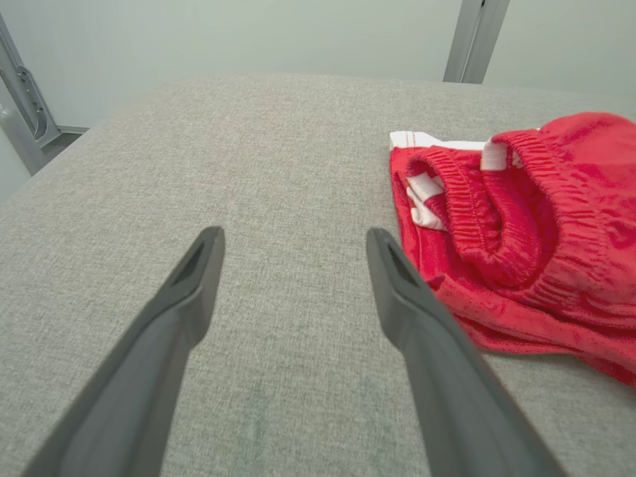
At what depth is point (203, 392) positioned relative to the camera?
15.4 cm

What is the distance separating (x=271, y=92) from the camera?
0.36 m

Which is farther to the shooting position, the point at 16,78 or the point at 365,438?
the point at 16,78

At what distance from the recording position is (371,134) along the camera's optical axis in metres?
0.29

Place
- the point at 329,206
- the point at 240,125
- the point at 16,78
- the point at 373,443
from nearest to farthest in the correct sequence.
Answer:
the point at 373,443, the point at 329,206, the point at 240,125, the point at 16,78

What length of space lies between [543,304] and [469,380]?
4.33 inches

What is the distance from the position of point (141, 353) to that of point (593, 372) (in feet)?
0.61

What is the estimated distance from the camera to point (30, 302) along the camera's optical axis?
0.592 ft

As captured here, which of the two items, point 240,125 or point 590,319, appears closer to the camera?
point 590,319

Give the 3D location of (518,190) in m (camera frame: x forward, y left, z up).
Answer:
(0.184, -0.100, 0.024)

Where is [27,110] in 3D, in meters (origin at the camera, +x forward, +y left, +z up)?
(0.806, 0.738, 0.326)

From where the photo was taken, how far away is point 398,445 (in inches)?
5.71

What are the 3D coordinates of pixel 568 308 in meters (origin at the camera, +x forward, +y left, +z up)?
(0.151, -0.100, -0.028)

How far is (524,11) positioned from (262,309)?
0.68 metres

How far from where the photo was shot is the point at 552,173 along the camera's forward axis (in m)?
0.17

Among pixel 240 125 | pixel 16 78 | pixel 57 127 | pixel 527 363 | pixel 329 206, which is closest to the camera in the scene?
pixel 527 363

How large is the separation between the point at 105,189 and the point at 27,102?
869 mm

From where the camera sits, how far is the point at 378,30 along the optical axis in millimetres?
629

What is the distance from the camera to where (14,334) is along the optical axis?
6.63 inches

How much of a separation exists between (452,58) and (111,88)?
0.75 m

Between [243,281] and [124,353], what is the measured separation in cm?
12.5

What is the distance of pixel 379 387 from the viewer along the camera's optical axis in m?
0.16

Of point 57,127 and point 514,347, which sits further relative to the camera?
point 57,127
